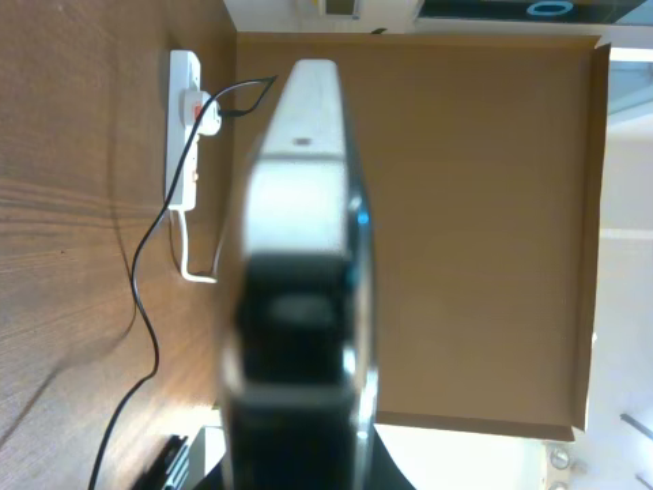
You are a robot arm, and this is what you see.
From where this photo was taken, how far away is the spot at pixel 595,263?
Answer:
About 93.8 cm.
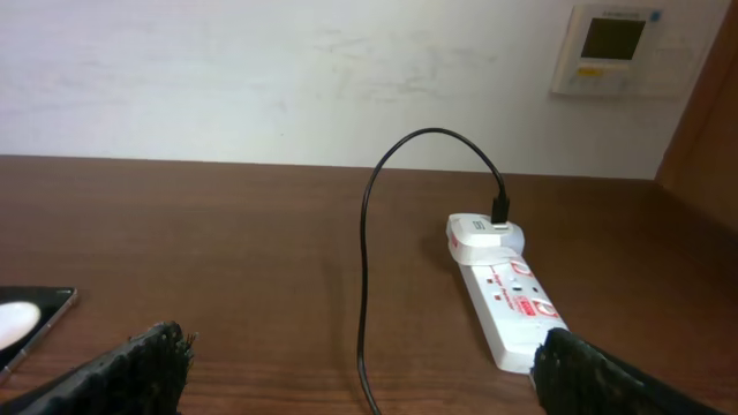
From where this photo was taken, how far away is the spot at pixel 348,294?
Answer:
About 36.0 cm.
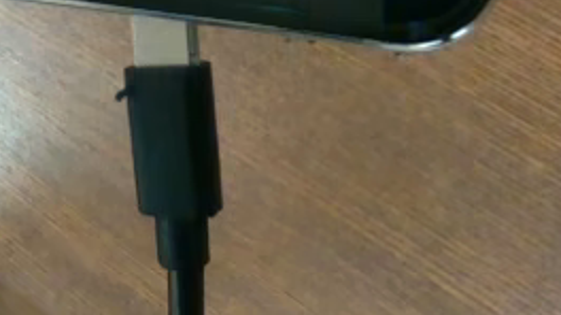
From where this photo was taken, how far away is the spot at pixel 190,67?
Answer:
About 8.4 cm.
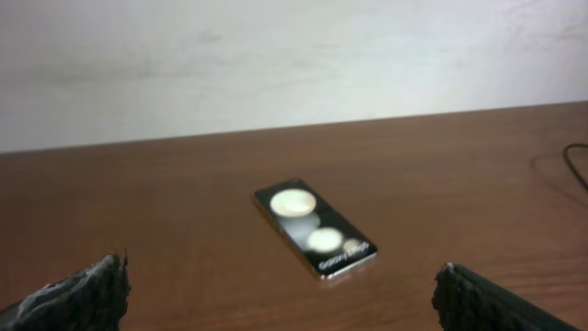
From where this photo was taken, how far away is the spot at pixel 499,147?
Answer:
About 53.6 cm.
